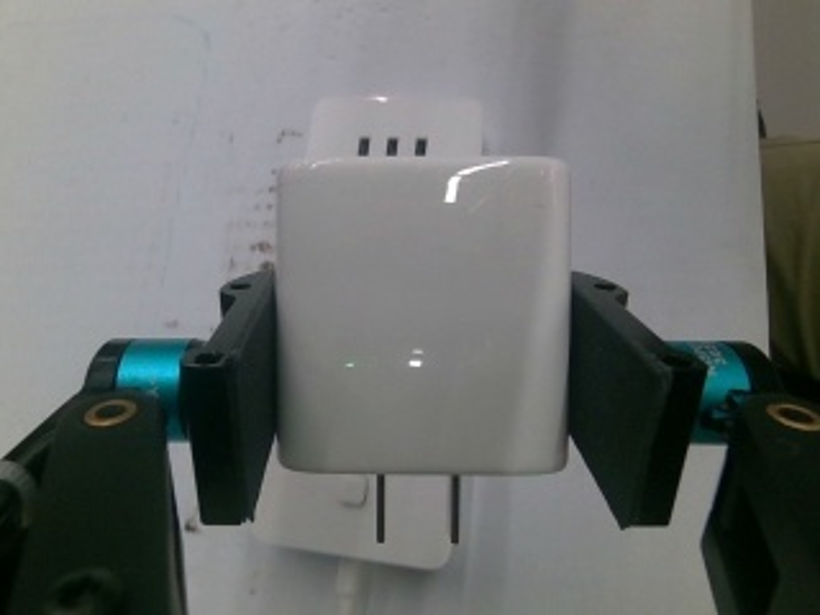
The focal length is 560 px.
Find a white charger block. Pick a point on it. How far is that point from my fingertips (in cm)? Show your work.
Where the fingertips would meet: pixel (414, 344), depth ≈ 11.4 cm
White charger block: pixel (424, 242), depth ≈ 8.9 cm
Ahead = object depth − fingertip depth = 8.9 − 11.4 = -2.5 cm
Right of the fingertips ≈ 0.0 cm
Down from the fingertips ≈ -1.8 cm
Total distance = √(ahead² + right² + down²) = √((-2.5)² + 0.0² + (-1.8)²) = 3.1 cm
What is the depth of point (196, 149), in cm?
32.2
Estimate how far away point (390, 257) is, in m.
0.089
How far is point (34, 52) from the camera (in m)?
0.363
